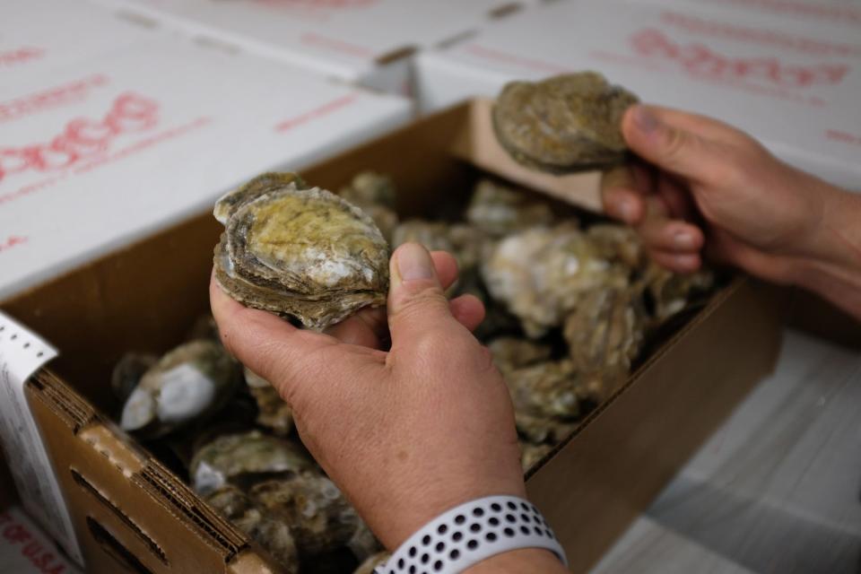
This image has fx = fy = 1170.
sensor-to-oyster at 299,251 distance (inches)	17.8
